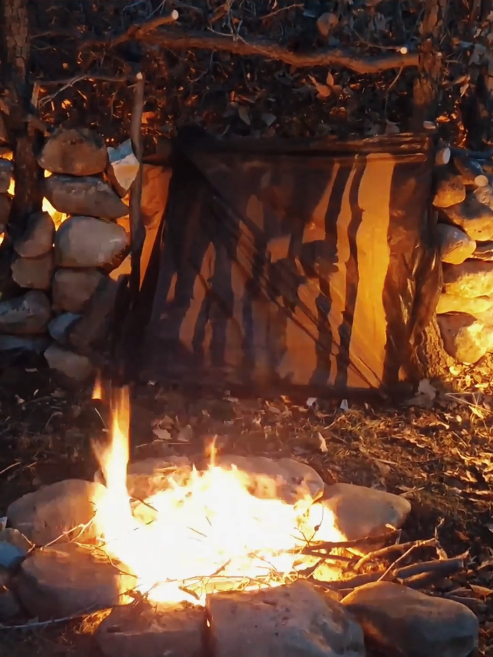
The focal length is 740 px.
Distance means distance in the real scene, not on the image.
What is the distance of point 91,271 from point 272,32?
74.3 inches

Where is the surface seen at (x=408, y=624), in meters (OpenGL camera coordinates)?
(0.48, -0.88, -2.20)

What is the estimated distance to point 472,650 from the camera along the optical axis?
7.36 ft

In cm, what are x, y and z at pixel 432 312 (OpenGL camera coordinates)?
(104, 9, -414)

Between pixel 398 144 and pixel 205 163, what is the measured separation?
1027 mm

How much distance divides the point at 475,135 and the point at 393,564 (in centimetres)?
319

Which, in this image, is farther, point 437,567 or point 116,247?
point 116,247

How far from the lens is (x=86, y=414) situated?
367 cm

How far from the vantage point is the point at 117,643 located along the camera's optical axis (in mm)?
2090

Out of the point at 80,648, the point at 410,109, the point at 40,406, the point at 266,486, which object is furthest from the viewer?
the point at 410,109

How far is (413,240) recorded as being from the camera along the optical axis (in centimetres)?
402

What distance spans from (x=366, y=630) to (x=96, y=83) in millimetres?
3351

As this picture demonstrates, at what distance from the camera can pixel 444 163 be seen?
13.6 feet

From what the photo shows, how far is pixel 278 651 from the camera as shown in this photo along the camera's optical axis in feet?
6.71

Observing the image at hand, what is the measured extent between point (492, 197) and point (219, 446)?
2.20 metres

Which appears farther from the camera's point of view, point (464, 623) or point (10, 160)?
point (10, 160)

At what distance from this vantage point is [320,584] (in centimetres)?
242

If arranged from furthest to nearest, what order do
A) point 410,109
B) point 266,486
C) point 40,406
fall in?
point 410,109 → point 40,406 → point 266,486

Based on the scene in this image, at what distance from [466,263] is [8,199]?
102 inches

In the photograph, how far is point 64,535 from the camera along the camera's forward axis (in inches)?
102

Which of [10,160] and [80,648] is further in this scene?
[10,160]

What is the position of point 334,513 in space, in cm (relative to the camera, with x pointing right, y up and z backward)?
(34, -70, -283)

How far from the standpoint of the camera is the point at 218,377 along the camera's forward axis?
395cm
